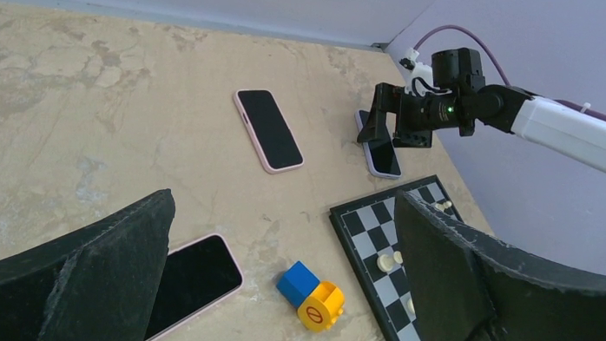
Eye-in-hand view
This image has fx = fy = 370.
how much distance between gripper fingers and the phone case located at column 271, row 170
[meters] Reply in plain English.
Straight-line range from the fingertips to the phone case located at column 271, row 170: 0.414 m.

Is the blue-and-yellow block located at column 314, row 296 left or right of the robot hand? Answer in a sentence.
Compared with the jaws, the blue-and-yellow block located at column 314, row 296 is off to the right.

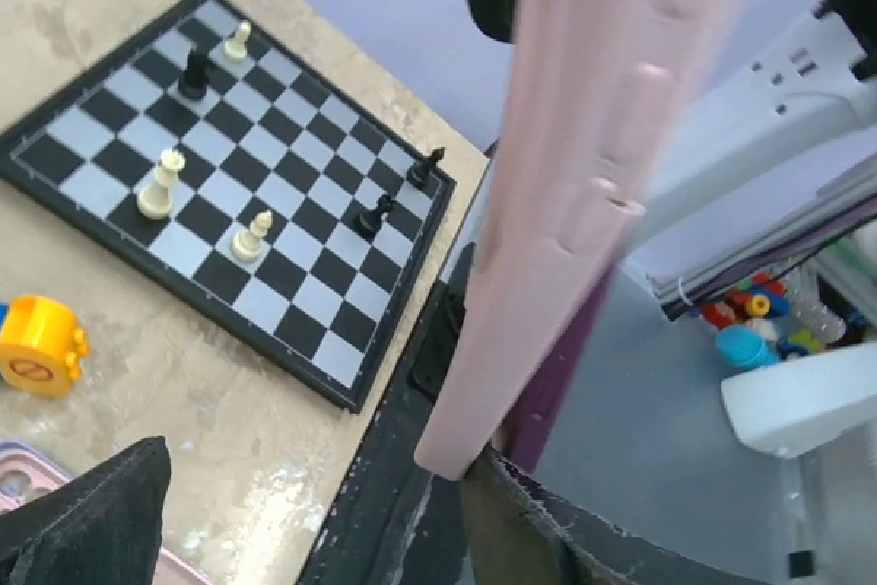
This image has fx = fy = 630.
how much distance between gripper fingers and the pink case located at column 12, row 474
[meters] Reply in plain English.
Straight-line range from the fingertips to the pink case located at column 12, row 474: 0.271 m.

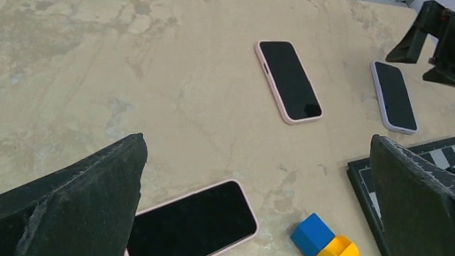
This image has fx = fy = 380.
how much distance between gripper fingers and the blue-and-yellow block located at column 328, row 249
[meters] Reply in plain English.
Straight-line range from the fingertips to the blue-and-yellow block located at column 328, row 249: 0.347 m.

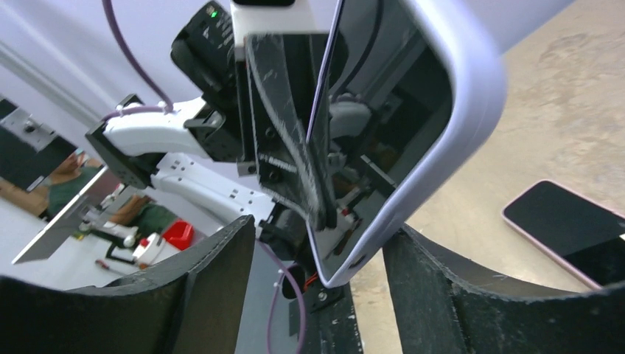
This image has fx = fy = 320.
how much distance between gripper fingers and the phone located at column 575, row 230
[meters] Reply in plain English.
Straight-line range from the fingertips to the phone located at column 575, row 230: 0.338 m.

